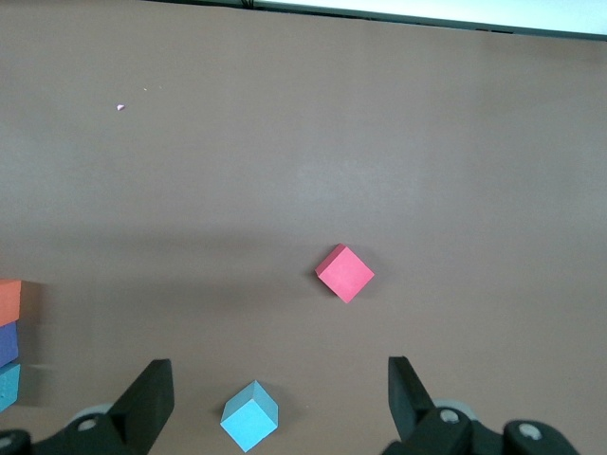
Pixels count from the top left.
**Question:** how much to nudge the hand left or right for the pale pink block at pixel (342, 270)
Round it.
**Answer:** 3 inches to the right.

**Question:** In which direction and by how much should the end effector translate sideways to align with the light blue block at pixel (249, 419)? Round it.
**Answer:** 3 inches to the left.

**Question:** From the wrist camera's point of view, how high or low is the light blue block at pixel (249, 419) relative to the gripper's aim? Round it.
**Answer:** 10 inches down.

